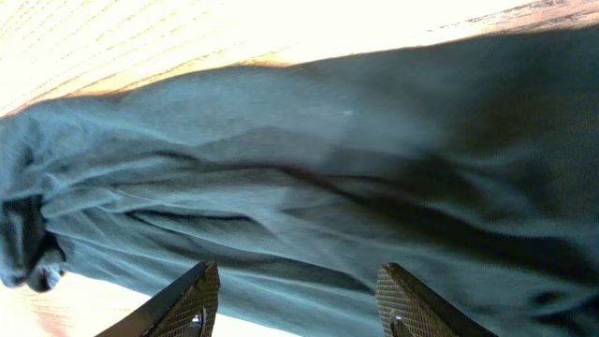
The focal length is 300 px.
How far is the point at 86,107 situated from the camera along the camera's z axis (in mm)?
194

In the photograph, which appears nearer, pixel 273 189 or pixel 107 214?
pixel 273 189

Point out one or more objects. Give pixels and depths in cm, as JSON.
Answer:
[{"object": "wrinkled shirt", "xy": [309, 168], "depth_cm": 15.2}]

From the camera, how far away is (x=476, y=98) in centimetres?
11.2

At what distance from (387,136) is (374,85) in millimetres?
22

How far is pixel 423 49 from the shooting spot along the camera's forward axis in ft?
0.370

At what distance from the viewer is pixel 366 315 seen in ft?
0.547

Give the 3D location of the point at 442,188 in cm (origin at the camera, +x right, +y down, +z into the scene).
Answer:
(6.2, 0.9, 12.9)

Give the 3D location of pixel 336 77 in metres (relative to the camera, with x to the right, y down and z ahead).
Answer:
(0.017, -0.039, 0.130)

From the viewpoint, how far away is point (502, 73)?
0.106 metres

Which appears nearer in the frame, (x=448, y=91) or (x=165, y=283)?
(x=448, y=91)

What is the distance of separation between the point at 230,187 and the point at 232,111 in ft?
0.136

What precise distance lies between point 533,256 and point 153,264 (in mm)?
239

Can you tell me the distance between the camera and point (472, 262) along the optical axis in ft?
0.422

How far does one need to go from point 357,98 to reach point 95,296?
0.357 m

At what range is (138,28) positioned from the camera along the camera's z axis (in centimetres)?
16.6

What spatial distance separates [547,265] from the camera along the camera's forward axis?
12.0cm

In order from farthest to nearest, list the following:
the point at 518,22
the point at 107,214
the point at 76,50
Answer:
the point at 107,214 → the point at 76,50 → the point at 518,22
